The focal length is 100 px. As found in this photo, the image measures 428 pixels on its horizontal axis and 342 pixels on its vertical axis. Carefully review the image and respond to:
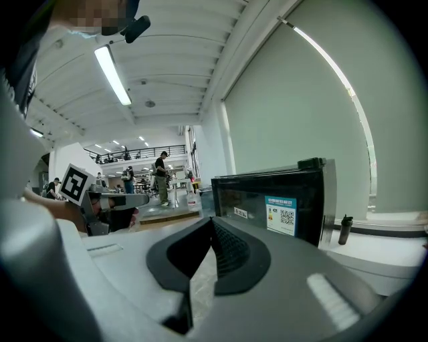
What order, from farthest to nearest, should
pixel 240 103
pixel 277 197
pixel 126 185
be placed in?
1. pixel 126 185
2. pixel 240 103
3. pixel 277 197

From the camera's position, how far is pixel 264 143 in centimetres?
132.2

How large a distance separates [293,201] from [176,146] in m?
4.90

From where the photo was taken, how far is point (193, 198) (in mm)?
2645

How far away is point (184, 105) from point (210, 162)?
6.080 feet

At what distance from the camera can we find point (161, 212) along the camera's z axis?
2.70 meters

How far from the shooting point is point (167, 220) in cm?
240.2

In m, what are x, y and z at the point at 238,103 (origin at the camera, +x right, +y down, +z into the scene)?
(0.504, -1.233, 1.694)

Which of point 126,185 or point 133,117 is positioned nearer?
point 133,117

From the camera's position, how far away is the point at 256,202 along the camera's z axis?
263 millimetres

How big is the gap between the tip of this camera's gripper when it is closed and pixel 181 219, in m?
2.83

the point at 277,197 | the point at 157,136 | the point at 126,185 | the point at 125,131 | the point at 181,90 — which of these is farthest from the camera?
the point at 157,136

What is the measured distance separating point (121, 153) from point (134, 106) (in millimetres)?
3370

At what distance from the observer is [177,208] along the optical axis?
9.264 feet

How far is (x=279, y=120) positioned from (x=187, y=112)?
2.79 metres

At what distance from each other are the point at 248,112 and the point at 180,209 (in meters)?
2.89

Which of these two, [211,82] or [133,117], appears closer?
[211,82]

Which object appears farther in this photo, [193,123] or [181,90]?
[193,123]

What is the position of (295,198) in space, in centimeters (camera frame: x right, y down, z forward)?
(16.6, 6.1, 16.5)

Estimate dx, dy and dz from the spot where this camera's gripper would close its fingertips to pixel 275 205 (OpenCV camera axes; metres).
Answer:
(0.156, 0.037, 0.103)

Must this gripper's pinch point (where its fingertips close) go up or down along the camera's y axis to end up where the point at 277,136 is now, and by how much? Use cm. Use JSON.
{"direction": "up", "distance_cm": 45.0}

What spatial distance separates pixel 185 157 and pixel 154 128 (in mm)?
2015

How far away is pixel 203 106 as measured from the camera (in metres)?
2.61

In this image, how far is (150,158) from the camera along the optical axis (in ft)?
14.33

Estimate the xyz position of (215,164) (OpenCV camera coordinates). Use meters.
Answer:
(0.075, -0.099, 2.384)

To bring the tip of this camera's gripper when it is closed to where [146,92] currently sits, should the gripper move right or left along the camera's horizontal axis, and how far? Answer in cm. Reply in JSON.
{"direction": "left", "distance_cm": 154.4}

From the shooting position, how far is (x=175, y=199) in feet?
10.28
